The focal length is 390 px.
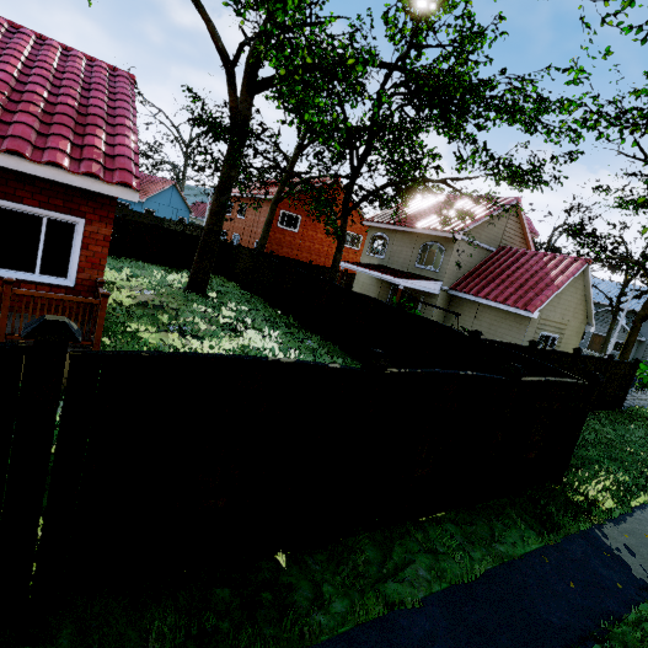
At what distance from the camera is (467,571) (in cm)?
535

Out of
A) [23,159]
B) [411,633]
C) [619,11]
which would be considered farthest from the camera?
[619,11]

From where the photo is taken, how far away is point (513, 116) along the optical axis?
2049cm

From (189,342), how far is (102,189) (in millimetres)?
5039

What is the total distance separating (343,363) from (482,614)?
8.66 m

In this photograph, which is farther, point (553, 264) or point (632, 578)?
point (553, 264)

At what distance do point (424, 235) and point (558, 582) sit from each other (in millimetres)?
20586

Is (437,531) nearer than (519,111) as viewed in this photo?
Yes

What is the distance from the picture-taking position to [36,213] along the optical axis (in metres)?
7.64

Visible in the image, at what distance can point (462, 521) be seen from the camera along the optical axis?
615 cm

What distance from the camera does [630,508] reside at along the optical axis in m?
8.34

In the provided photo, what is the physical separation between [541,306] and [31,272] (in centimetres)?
1948

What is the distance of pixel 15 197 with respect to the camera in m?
7.42

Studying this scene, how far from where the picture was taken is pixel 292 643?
376 cm

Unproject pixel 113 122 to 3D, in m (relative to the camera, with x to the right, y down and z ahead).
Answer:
(-4.82, -4.65, 9.14)

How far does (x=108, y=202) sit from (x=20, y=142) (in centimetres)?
165

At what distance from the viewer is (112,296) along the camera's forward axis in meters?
13.8

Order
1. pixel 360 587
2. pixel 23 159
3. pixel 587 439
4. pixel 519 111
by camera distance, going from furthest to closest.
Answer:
1. pixel 519 111
2. pixel 587 439
3. pixel 23 159
4. pixel 360 587

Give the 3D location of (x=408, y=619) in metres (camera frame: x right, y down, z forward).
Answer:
(0.95, 3.26, 4.38)

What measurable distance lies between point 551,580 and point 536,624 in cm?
105

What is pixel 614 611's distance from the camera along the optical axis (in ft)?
17.3

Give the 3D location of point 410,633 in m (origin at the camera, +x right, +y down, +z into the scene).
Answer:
(0.92, 3.28, 4.20)

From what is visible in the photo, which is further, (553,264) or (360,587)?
(553,264)
